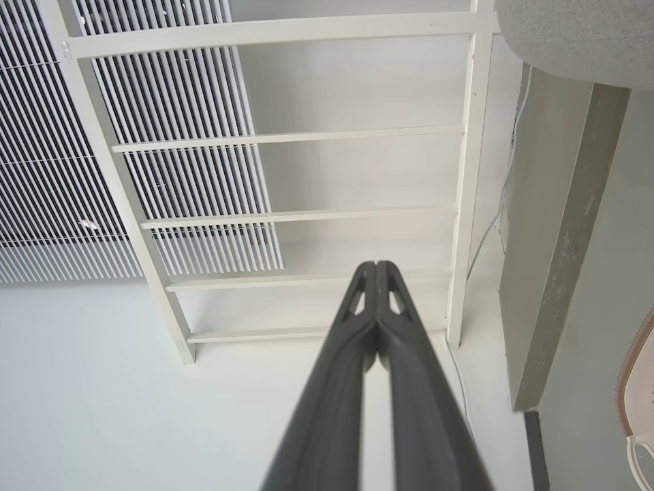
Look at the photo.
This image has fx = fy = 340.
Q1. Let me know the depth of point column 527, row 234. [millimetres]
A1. Approx. 817 millimetres

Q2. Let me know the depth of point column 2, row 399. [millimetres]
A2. Approx. 1146 millimetres

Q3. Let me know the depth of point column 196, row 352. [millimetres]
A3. Approx. 1113 millimetres

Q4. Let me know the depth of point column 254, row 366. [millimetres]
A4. Approx. 1076 millimetres

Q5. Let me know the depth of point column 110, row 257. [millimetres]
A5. Approx. 1195 millimetres

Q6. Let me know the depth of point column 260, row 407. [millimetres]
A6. Approx. 1038 millimetres

